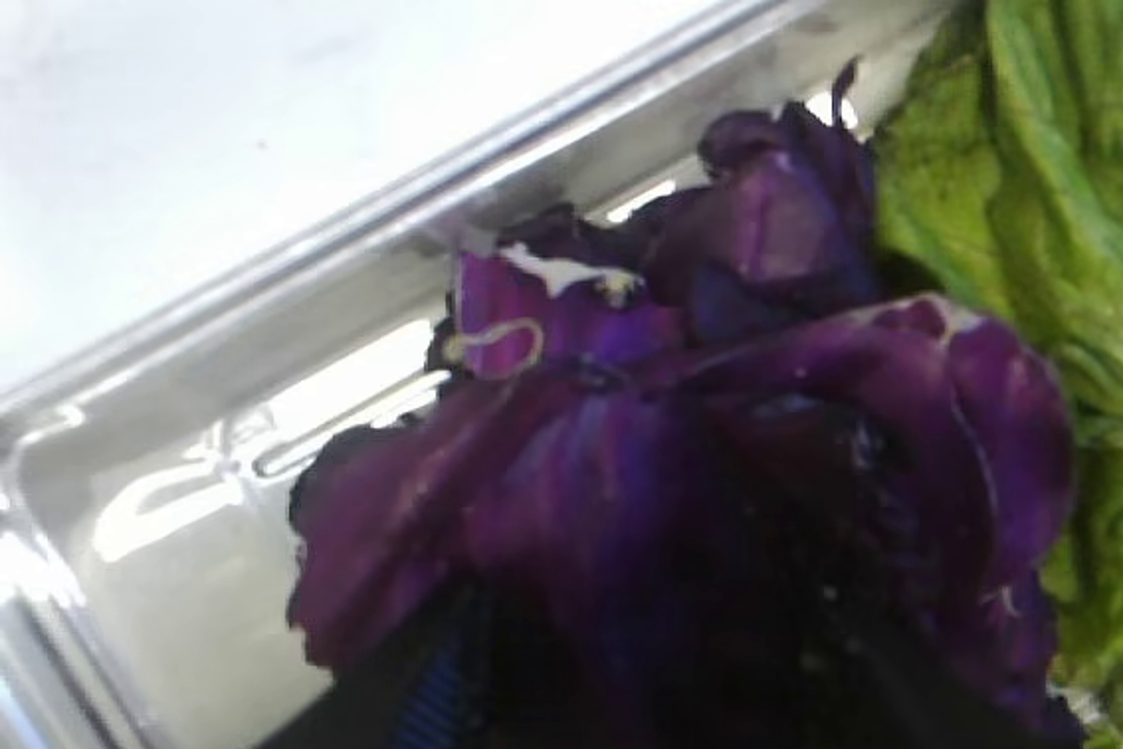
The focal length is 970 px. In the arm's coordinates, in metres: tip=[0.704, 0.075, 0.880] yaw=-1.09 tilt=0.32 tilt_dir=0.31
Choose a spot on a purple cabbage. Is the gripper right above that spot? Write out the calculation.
Purple cabbage: at (680, 454)
Going straight down, the gripper lands at: (644, 654)
Gap right in the picture ~ 0.004 m
Gap up in the picture ~ 0.026 m
Picture right, in the arm's axes = (cos(yaw), sin(yaw)) = (cos(-1.09), sin(-1.09)) = (0.462, -0.887)
Picture up, in the arm's axes = (-sin(yaw), cos(yaw)) = (0.887, 0.462)
Move = gap right * picture right + gap up * picture up = 0.004 * (0.462, -0.887) + 0.026 * (0.887, 0.462) = (0.025, 0.008) m
New position = tip + move = (0.704, 0.075) + (0.025, 0.008) = (0.729, 0.083) m
Length of the move = sqrt(0.025**2 + 0.008**2) = 0.026 m
Lined up (within 0.02 m)? 0.026 >= 0.02, so no
